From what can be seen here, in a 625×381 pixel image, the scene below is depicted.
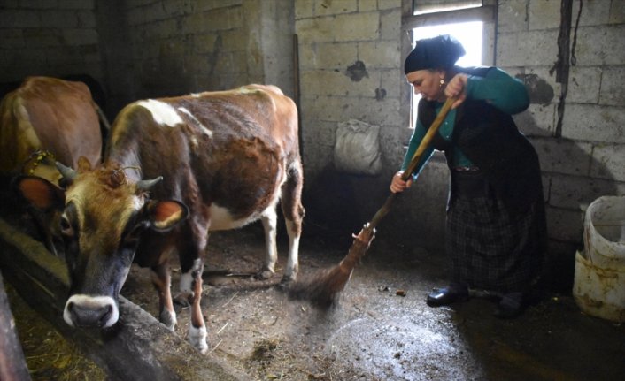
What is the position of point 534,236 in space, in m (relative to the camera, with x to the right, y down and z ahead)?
(1.47, 0.31, 3.12)

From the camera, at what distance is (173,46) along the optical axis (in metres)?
6.79

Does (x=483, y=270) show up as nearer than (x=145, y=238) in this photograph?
No

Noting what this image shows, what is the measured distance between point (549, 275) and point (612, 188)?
83 cm

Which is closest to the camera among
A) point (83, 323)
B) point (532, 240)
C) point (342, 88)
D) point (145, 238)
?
point (83, 323)

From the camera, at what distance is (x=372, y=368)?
285 cm

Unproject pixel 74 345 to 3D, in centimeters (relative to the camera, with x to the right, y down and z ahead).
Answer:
(-142, 93, 281)

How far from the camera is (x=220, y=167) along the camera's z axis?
3.09 meters

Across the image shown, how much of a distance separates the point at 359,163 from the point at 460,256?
1.71 meters

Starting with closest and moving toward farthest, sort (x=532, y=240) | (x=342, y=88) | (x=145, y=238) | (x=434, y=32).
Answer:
1. (x=145, y=238)
2. (x=532, y=240)
3. (x=434, y=32)
4. (x=342, y=88)

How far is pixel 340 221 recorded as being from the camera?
5301 mm

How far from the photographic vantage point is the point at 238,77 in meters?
5.79

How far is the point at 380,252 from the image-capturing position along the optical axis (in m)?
4.59

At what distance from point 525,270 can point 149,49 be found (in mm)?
6480

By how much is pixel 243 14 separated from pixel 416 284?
3623mm

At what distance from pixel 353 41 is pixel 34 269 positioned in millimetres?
3463

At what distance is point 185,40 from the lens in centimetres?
654

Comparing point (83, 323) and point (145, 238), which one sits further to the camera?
point (145, 238)

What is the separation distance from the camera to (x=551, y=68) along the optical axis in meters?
3.56

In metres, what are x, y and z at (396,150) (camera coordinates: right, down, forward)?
(0.83, -0.40, 4.69)

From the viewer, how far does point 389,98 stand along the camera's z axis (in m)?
4.62

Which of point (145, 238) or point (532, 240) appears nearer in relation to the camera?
point (145, 238)

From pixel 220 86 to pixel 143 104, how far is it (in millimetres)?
3339
